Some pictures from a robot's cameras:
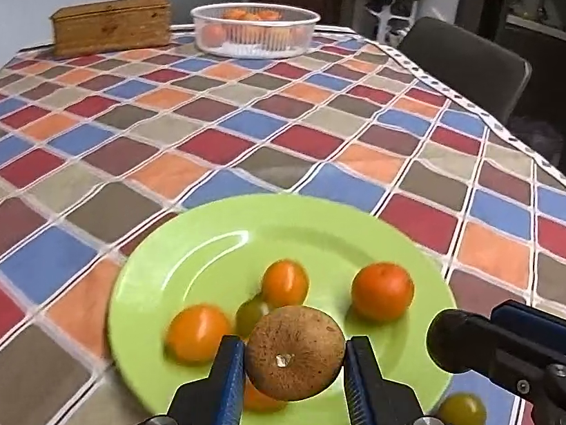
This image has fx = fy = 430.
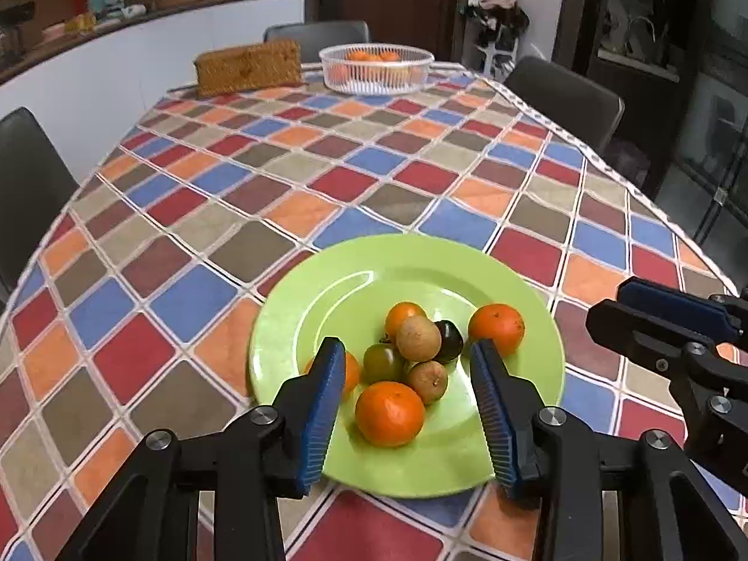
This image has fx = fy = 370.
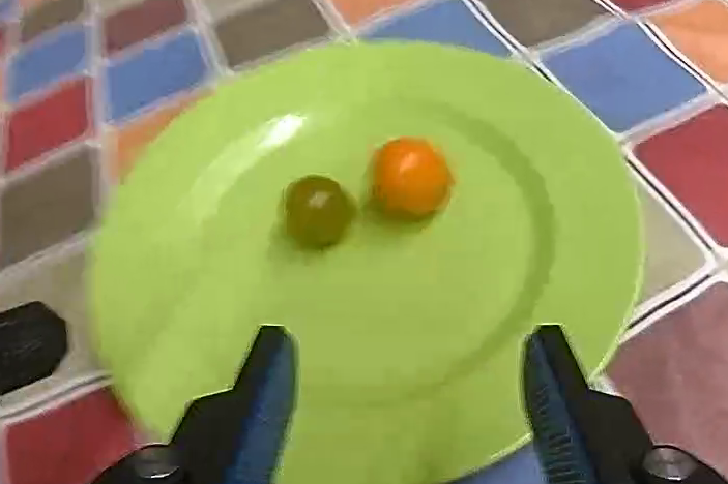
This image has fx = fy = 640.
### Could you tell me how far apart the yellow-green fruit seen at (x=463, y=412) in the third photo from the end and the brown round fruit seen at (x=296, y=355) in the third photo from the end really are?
15 cm

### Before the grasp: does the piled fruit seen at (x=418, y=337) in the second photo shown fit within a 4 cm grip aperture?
yes

